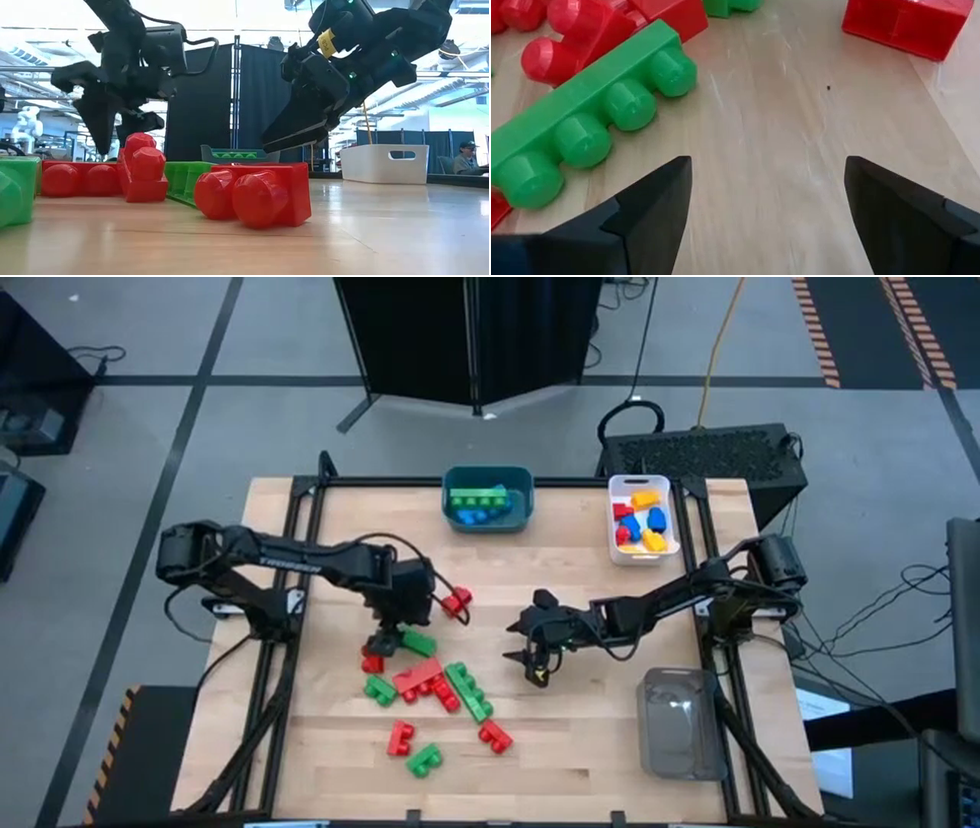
horizontal and vertical end effector correction for the short red block near (x=907, y=13):
9 centimetres right and 4 centimetres up
end effector to the short red block near (x=907, y=13) axial:
10 centimetres
